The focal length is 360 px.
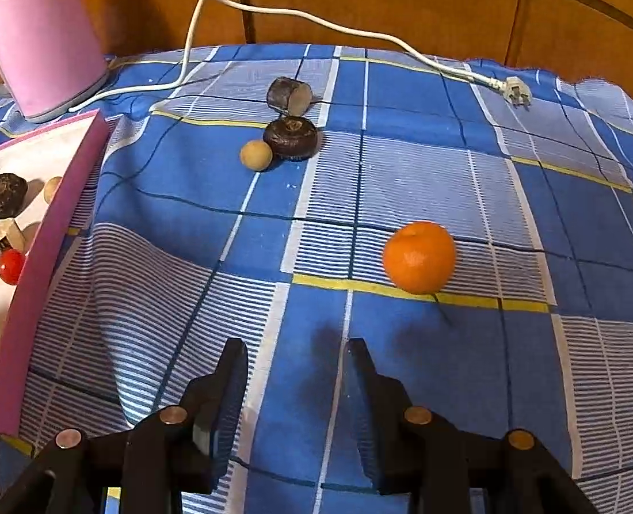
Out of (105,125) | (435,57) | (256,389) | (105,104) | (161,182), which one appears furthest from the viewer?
(435,57)

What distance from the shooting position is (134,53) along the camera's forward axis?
1.527 ft

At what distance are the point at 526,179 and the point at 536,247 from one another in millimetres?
79

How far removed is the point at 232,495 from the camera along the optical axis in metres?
0.13

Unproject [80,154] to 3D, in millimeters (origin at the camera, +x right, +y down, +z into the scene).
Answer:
(-198, -87, 241)

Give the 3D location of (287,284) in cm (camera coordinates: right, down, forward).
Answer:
(-1.7, 1.6, 20.2)

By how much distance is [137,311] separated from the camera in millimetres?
160

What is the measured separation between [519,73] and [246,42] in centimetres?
40.8

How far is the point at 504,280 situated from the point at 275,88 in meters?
0.25

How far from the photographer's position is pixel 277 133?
0.858 ft

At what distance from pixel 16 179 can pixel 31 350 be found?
0.577 ft

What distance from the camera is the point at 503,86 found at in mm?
343

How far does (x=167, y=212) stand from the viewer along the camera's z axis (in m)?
0.23

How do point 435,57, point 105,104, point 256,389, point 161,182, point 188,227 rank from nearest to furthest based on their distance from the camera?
point 256,389 < point 188,227 < point 161,182 < point 105,104 < point 435,57

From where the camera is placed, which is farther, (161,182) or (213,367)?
(161,182)

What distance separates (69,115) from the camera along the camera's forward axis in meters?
0.34

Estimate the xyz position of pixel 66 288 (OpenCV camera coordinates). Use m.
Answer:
(-0.165, 0.021, 0.192)

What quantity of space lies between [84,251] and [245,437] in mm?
171

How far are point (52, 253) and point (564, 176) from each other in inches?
17.04

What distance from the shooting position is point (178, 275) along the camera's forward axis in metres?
0.19

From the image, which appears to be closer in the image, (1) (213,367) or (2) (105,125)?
(1) (213,367)

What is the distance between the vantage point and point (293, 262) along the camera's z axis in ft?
0.69

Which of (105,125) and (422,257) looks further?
(105,125)
